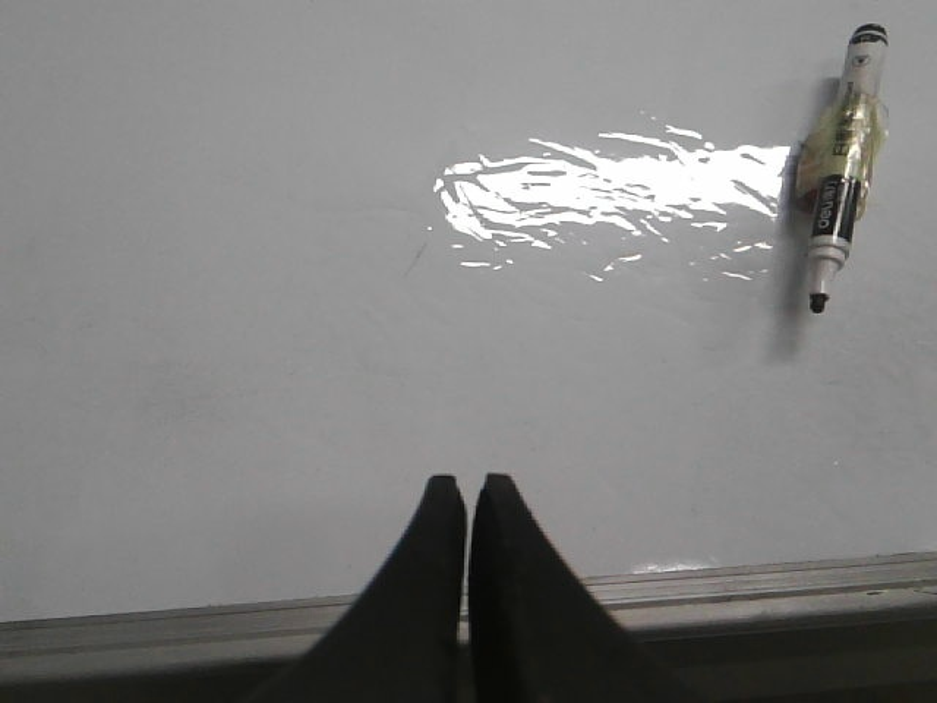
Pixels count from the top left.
- Quick one: is the marker @ (838, 167) leftward of the tool tip? Write 1 for yes and 0 for no.
- 0
- Left or right: where is the whiteboard @ (295, 293) relative to the jaws?
- left
- Find how much the marker @ (838, 167) is above or below the end effector axis, per the wrist camera. I need it in centimetres.
- Roughly 2.9 centimetres up.
- What's the remaining forward stroke to the whiteboard @ (295, 293) in centimetres?
- 17.1 centimetres or so.
